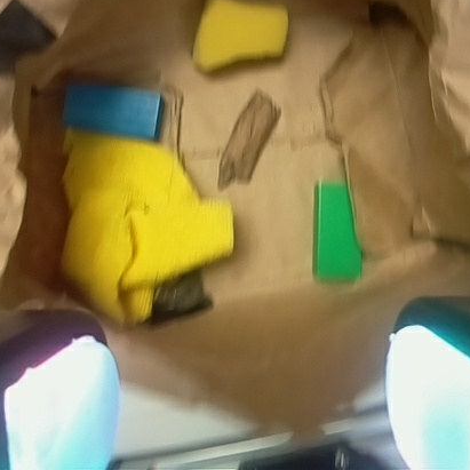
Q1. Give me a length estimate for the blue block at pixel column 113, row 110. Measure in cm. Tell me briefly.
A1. It measures roughly 6.5 cm.

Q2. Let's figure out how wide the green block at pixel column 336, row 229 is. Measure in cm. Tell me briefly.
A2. 2.6 cm wide.

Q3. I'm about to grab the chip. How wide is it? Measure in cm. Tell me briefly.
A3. 2.3 cm, roughly.

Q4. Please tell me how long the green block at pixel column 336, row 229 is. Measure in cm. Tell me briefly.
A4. Probably 6.4 cm.

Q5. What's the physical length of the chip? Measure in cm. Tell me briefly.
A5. Probably 6.9 cm.

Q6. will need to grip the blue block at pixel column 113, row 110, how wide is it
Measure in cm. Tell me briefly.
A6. That'd be about 3.2 cm.

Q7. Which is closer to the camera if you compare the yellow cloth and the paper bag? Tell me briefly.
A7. The paper bag, by the look of it.

